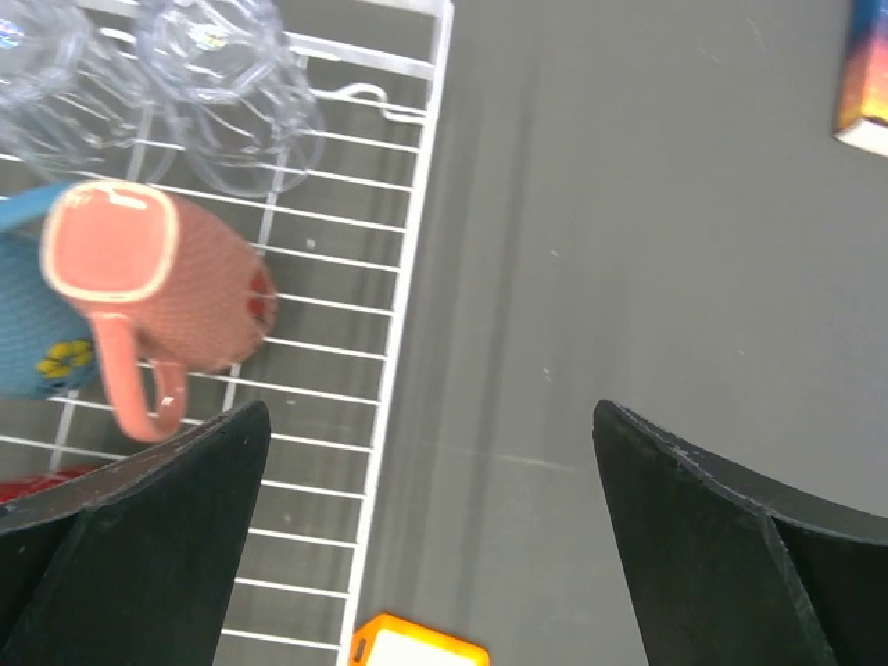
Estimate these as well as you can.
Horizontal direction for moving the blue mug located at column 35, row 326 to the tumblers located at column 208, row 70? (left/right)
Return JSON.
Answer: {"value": "right"}
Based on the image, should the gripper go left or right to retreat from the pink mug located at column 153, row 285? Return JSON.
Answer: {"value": "right"}
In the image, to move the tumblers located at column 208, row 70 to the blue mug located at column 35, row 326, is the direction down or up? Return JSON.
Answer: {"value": "down"}
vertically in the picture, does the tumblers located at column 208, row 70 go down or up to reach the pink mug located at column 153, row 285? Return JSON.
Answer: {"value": "down"}
